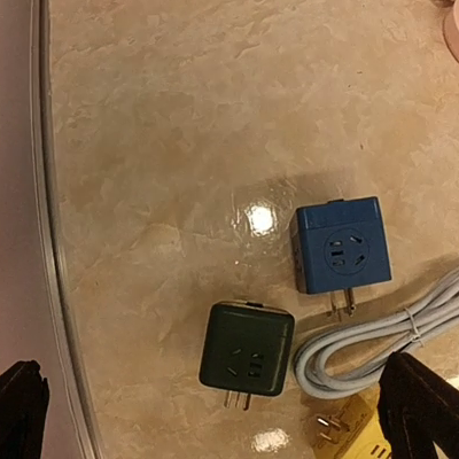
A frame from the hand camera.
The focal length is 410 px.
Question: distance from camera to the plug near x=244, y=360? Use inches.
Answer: The photo places the plug near x=244, y=360 at a depth of 9.7 inches.

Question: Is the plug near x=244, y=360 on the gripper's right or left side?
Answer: Relative to my fingers, the plug near x=244, y=360 is on my right.

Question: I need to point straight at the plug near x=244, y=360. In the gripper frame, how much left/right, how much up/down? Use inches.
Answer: Aligning the claw with the plug near x=244, y=360 in the gripper frame takes 0.9 inches to the right and 4.9 inches down.

